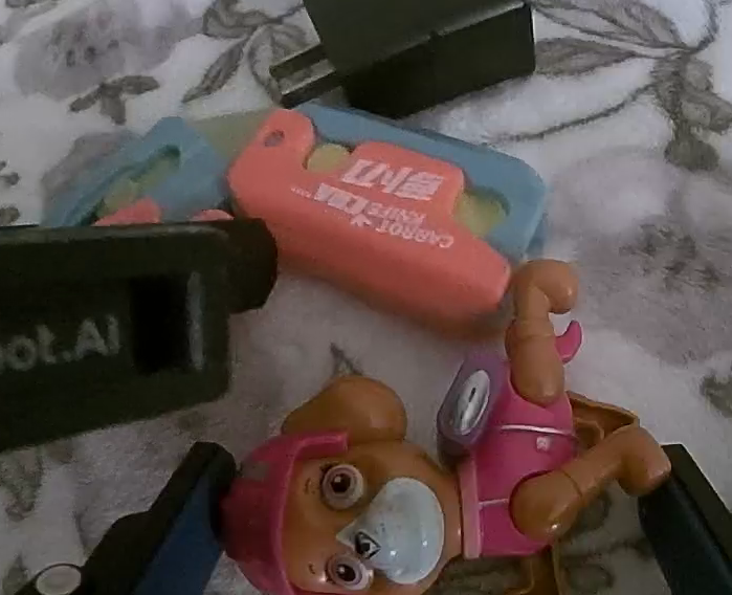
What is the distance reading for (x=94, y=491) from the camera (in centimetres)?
14.5

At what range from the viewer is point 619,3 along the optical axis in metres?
0.166

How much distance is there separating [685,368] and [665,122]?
2.60 inches

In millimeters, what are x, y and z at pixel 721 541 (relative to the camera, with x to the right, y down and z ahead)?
(50, 36, 78)

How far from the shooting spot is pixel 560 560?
0.117 m

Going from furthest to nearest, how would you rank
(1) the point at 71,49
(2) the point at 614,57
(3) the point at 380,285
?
(1) the point at 71,49 > (2) the point at 614,57 > (3) the point at 380,285

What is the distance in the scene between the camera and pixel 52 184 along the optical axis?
0.628ft

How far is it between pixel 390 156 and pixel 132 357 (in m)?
0.086

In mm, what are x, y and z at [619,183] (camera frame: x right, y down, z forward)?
(61, -28, 147)

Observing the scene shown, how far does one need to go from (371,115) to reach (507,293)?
57mm

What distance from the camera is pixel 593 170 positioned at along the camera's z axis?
0.150 metres

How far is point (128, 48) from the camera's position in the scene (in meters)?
0.210

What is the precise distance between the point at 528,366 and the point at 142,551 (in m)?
0.072

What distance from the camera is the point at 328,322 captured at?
150mm

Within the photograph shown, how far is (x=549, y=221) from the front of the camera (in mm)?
147

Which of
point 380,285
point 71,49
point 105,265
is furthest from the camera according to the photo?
point 71,49

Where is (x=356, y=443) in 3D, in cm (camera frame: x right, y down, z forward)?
(-0.2, 2.5, 10.8)

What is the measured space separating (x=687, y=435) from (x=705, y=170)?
0.067m

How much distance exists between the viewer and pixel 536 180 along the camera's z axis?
134 mm

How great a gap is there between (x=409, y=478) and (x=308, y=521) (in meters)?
0.018

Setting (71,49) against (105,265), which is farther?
(71,49)

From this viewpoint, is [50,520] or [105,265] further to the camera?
[50,520]

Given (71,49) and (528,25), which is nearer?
(528,25)
